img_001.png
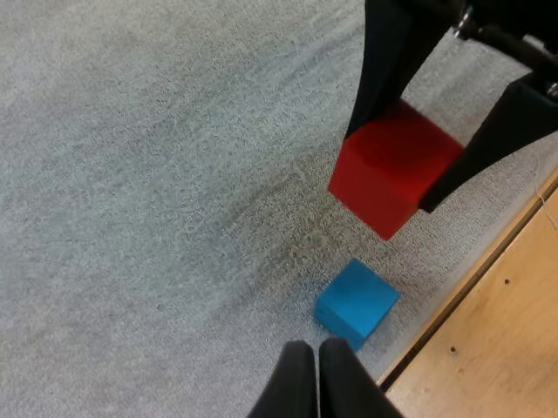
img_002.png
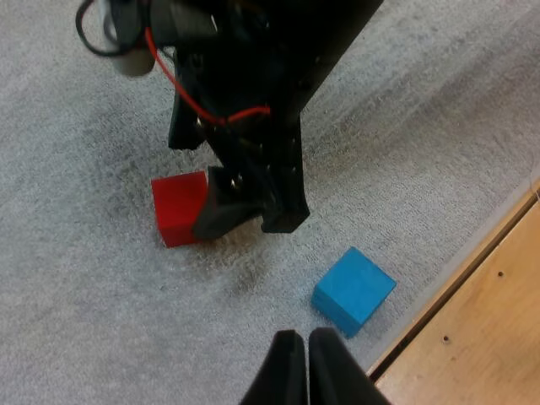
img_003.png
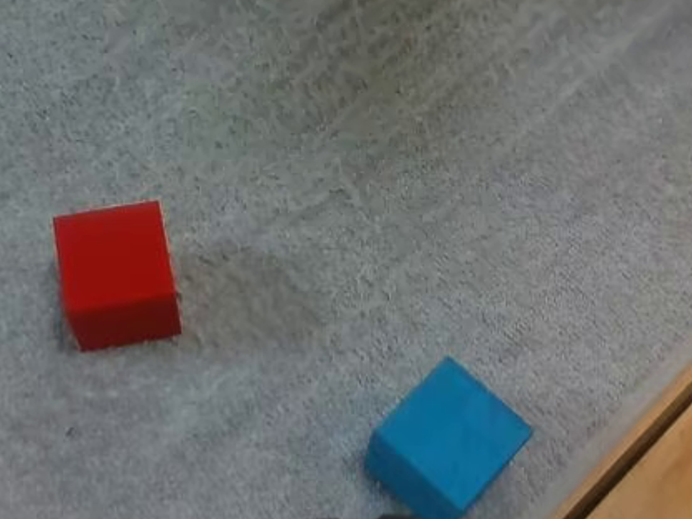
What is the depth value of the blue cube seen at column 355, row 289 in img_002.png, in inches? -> Approximately 13.3in
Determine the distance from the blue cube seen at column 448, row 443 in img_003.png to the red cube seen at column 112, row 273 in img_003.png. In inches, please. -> Approximately 5.2in
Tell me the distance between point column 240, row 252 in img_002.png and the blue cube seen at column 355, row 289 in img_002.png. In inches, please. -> Approximately 3.9in
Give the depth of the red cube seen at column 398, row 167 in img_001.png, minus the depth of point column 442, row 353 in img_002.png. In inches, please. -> -5.6in
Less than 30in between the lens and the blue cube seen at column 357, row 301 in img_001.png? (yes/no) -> Yes
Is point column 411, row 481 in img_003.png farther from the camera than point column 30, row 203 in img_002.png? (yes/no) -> No
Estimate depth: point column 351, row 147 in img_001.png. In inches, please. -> Approximately 9.0in
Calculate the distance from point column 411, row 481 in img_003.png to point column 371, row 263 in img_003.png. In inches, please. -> Approximately 4.0in
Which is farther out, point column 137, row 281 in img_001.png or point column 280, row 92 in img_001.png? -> Point column 280, row 92 in img_001.png
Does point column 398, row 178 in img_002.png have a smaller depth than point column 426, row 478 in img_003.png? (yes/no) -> No
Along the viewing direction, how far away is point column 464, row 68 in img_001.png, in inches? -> Approximately 19.0in
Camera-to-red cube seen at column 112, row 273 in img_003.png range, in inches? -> Approximately 14.2in
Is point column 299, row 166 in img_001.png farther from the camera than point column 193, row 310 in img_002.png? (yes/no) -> Yes
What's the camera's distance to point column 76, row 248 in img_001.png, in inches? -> Approximately 15.5in
